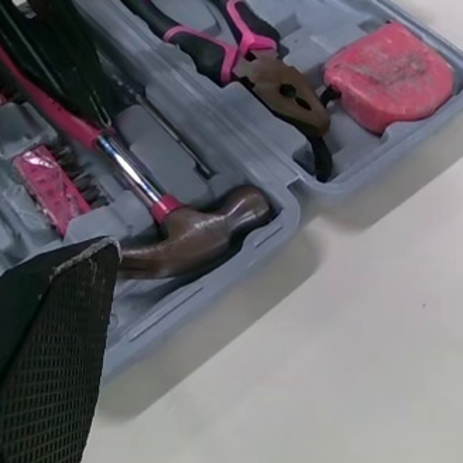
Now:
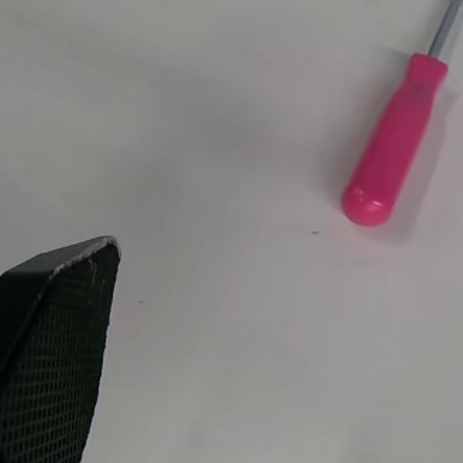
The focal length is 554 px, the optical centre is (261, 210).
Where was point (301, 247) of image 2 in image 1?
out of view
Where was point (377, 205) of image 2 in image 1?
out of view
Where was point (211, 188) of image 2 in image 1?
out of view
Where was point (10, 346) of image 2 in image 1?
on the gripper
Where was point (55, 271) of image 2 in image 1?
on the gripper
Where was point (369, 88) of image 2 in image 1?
out of view
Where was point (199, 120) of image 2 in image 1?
out of view
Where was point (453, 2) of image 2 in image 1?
out of view
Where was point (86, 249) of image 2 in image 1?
on the gripper
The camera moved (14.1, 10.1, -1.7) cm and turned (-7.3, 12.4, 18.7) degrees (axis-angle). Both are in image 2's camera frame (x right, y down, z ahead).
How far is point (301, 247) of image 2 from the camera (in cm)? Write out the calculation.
In image 1: out of view, so can't triangulate
Depth ≈ 21.7 cm
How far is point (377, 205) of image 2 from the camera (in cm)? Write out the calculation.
In image 1: out of view, so can't triangulate
Depth ≈ 20.6 cm
